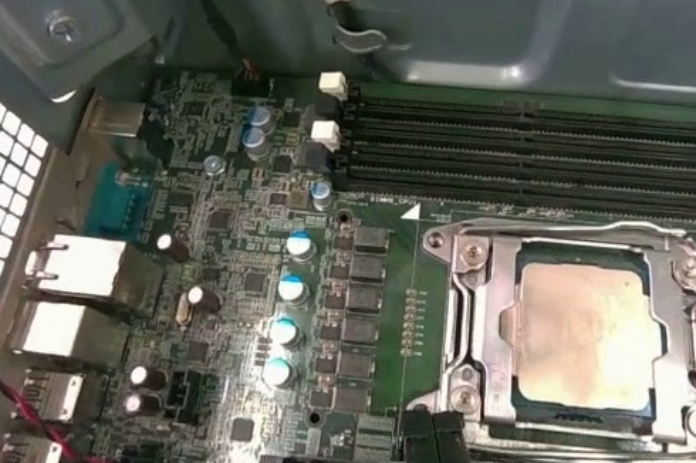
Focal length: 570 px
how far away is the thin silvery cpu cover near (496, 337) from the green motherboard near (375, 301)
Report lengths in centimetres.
That's roughly 3.9 cm.
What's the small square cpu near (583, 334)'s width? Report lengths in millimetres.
About 49 mm across.
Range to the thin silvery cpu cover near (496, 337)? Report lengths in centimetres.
About 17.3 cm.
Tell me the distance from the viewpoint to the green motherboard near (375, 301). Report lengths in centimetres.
The green motherboard near (375, 301) sits about 18.1 cm away.
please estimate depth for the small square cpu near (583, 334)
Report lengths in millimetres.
Around 171 mm.
